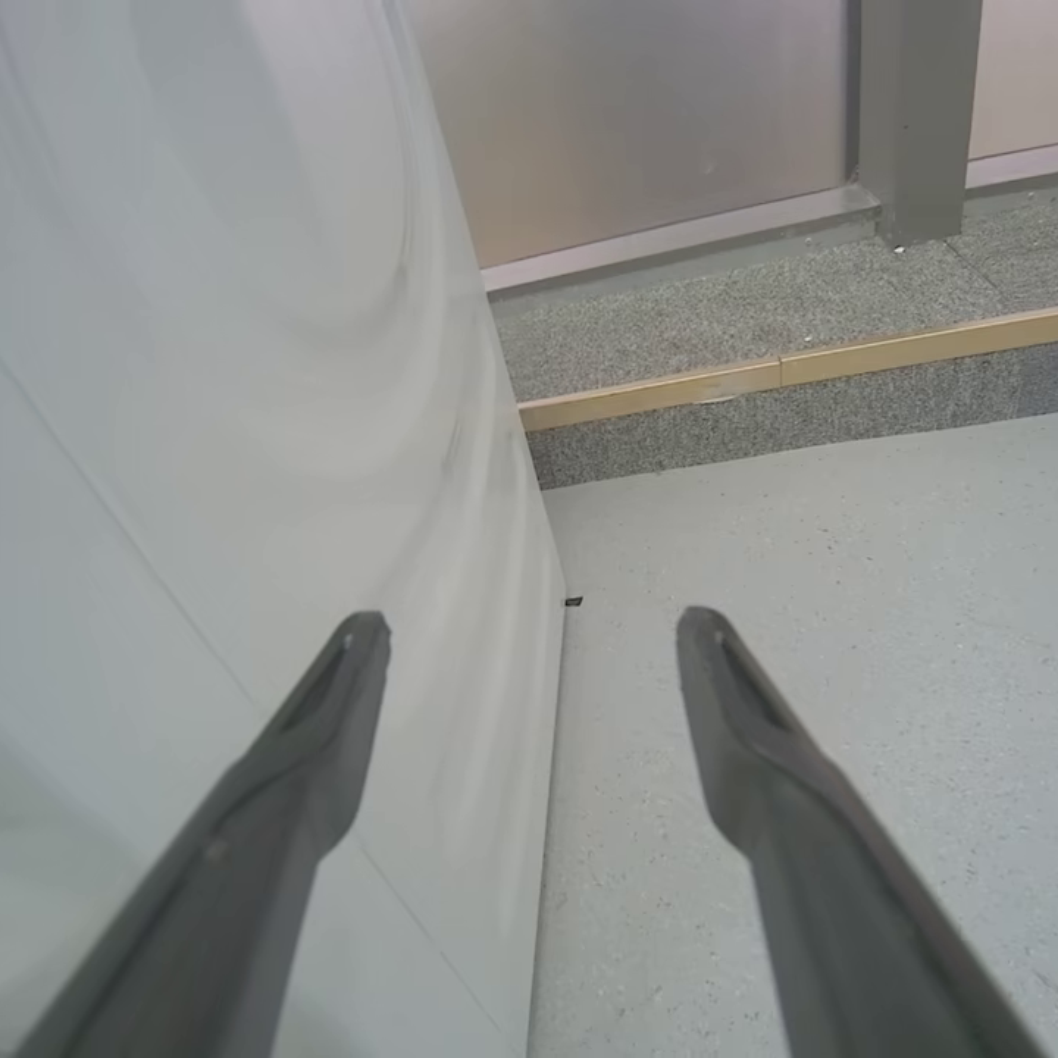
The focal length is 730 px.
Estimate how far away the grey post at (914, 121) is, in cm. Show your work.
True size ≈ 13.0 cm
Edges: (858, 120), (970, 123)
Size in the image = √((970 − 858)² + (123 − 120)²) = 112 px
Distance from the camera = focal length × true size / size in the image = 730 × 13.0 / 112 = 84.7 cm
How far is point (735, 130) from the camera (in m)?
0.940
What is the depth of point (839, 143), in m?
0.948
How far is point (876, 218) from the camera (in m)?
0.927
